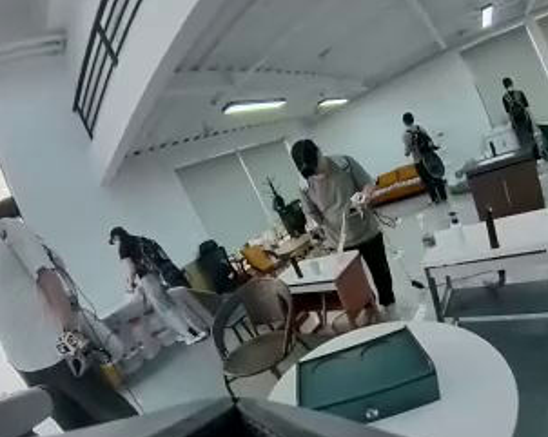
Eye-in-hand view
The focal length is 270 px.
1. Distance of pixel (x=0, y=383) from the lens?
approx. 2.10m
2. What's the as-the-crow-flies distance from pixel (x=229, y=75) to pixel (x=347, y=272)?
approx. 2.64m
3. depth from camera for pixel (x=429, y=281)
approx. 1.32m
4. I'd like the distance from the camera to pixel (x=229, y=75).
approx. 3.12m
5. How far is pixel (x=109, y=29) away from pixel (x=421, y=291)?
approx. 4.05m
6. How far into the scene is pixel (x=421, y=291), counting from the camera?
approx. 2.40m
